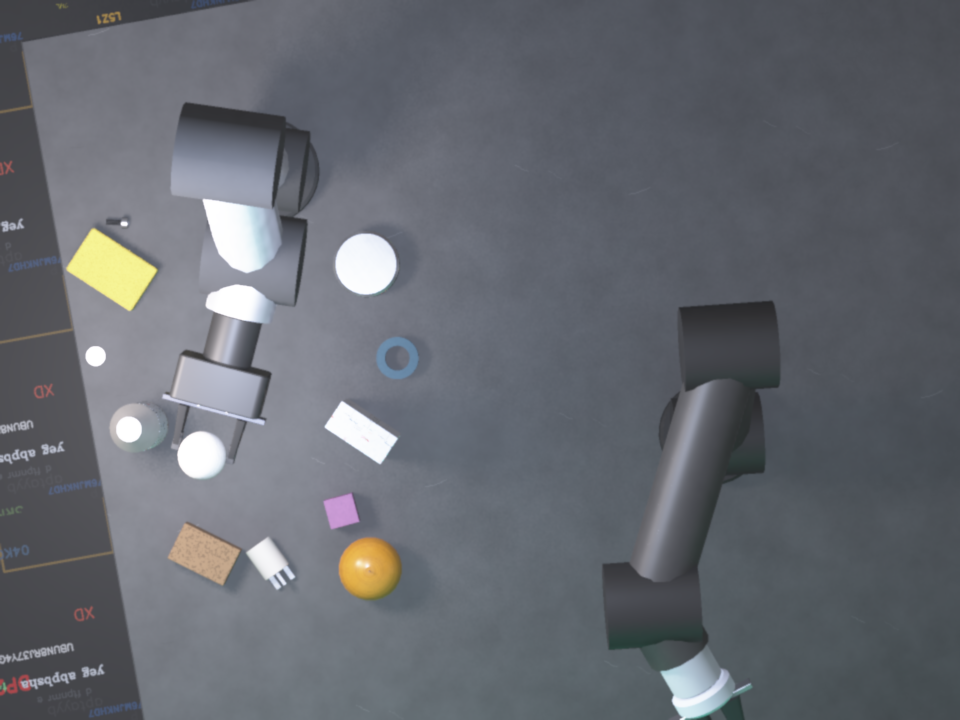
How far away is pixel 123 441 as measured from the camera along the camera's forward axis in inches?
150.87

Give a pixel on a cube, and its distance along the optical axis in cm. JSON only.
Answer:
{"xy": [341, 510], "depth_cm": 394.8}

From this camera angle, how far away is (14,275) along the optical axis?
4738mm

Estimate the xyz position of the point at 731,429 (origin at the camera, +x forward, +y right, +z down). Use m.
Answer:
(3.574, 0.291, 0.080)

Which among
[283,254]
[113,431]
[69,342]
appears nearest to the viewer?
[283,254]

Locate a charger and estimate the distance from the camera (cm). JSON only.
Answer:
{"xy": [269, 561], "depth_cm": 395.3}

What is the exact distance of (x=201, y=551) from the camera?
3950mm

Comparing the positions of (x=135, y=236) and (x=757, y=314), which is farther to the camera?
(x=135, y=236)

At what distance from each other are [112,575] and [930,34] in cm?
156.5

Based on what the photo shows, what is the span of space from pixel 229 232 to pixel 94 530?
137.1 cm

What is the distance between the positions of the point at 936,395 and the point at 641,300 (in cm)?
40.0

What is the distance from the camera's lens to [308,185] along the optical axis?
394.8 cm

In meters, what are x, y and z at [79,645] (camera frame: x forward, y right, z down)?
(4.742, -0.615, 0.438)

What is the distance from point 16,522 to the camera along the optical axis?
4.74 metres

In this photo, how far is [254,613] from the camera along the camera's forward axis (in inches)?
156.95

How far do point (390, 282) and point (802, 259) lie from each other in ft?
1.75

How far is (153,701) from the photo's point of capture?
398.7cm

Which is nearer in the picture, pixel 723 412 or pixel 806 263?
pixel 723 412

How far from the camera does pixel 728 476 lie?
395.0cm
